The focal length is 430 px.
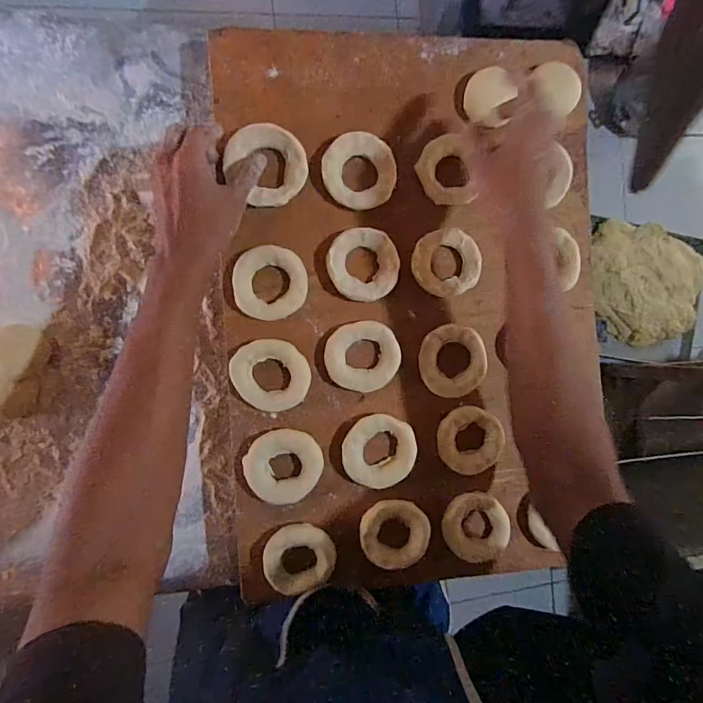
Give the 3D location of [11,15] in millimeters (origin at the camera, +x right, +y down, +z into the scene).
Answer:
(-351, -347, 461)

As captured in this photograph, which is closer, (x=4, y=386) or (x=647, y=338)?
(x=4, y=386)

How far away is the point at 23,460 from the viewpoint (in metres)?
0.472

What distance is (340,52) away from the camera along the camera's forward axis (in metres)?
0.457

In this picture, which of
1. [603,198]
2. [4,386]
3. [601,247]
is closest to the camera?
[4,386]

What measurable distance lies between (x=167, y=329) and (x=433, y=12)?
1.653 meters

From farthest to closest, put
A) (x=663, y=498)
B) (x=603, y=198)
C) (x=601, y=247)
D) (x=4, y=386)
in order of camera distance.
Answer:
(x=603, y=198), (x=601, y=247), (x=663, y=498), (x=4, y=386)

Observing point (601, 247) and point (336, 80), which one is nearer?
point (336, 80)

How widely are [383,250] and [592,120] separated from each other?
5.059ft

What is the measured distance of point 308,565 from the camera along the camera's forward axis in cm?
45.5

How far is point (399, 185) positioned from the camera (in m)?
0.475

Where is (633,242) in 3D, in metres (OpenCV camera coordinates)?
(0.939, -0.362, 1.401)

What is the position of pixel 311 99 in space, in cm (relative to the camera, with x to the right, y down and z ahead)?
(-4.3, -26.7, 46.0)

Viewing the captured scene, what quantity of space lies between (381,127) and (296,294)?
200mm

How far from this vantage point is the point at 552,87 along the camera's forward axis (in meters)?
0.462

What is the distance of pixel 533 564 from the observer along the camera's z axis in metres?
0.472

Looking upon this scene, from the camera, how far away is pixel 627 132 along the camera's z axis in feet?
4.687

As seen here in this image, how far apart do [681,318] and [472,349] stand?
4.647ft

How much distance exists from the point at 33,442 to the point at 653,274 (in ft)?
5.531

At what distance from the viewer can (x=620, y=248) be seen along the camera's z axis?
1391 millimetres

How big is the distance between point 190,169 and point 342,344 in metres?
0.214

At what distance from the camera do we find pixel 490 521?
48.0cm
